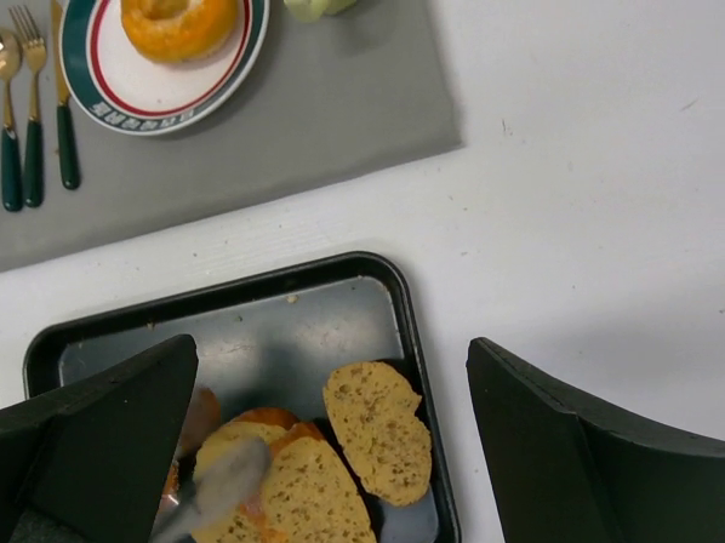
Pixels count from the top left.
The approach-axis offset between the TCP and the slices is 5 cm.
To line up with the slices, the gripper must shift right.
